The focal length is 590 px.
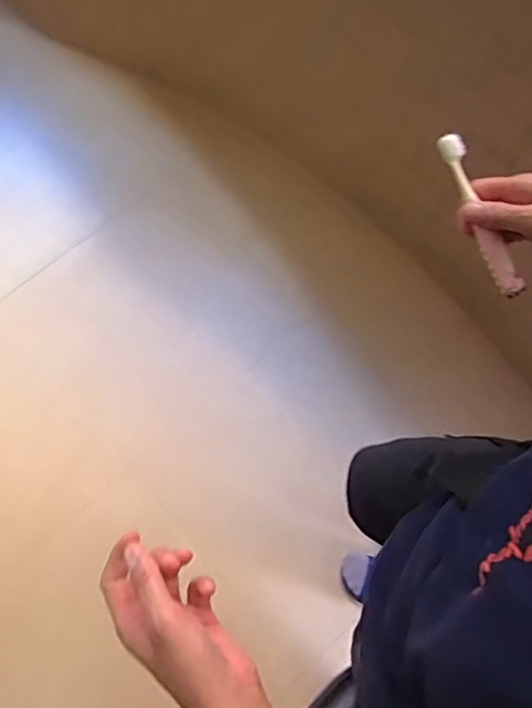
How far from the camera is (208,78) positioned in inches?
62.61

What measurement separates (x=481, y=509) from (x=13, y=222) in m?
1.51

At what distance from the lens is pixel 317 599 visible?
4.235ft

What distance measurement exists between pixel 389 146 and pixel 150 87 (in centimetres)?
79.3

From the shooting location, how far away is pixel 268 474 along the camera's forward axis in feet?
4.65

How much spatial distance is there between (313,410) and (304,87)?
798 mm

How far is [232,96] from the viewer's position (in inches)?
63.02

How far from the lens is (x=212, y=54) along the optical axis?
4.936 ft

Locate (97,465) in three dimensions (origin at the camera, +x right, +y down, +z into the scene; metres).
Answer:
(-0.394, 0.261, 1.386)

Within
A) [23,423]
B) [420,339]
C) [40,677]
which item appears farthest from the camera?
[420,339]

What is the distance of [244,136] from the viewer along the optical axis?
1.71 meters

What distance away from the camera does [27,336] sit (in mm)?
1446

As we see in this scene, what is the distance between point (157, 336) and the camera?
152.0cm

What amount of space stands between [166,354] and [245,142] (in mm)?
685

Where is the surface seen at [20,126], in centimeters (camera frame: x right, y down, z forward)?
(-67.6, -62.7, 162.4)

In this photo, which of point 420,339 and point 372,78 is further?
point 420,339

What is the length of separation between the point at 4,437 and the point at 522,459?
50.87 inches

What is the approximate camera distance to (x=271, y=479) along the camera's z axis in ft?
4.62

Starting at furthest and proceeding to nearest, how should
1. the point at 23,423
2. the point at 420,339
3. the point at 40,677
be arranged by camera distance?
the point at 420,339, the point at 23,423, the point at 40,677

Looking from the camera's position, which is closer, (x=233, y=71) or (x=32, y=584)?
(x=32, y=584)

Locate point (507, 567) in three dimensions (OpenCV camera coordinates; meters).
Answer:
(0.129, 0.114, 0.315)

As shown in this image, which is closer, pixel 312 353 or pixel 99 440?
pixel 99 440

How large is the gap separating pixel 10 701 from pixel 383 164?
4.828 feet
